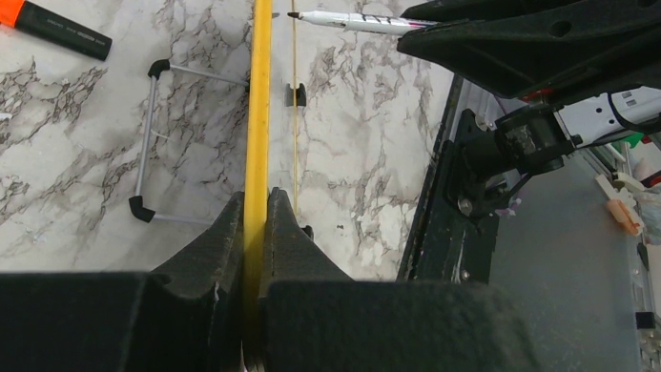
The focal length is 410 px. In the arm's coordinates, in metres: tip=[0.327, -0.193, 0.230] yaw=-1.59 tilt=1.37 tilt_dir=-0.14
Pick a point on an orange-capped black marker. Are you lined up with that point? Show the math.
Orange-capped black marker: at (40, 21)
Where the gripper would land if lowered vertically: (128, 282)
Gap right in the image ≈ -0.106 m
Gap up in the image ≈ 0.194 m
Image right, in the arm's axes = (cos(yaw), sin(yaw)) = (cos(-1.59), sin(-1.59)) = (-0.019, -1.000)
Image up, in the arm's axes = (-sin(yaw), cos(yaw)) = (1.000, -0.019)
Move = gap right × image right + gap up × image up = -0.106 × (-0.019, -1.000) + 0.194 × (1.000, -0.019) = (0.196, 0.102) m
Target = tip + move = (0.327, -0.193) + (0.196, 0.102) = (0.523, -0.091) m
Distance to move = √(0.196² + 0.102²) = 0.221 m
Lined up (within 0.02 m)? 0.221 ≥ 0.02, so no
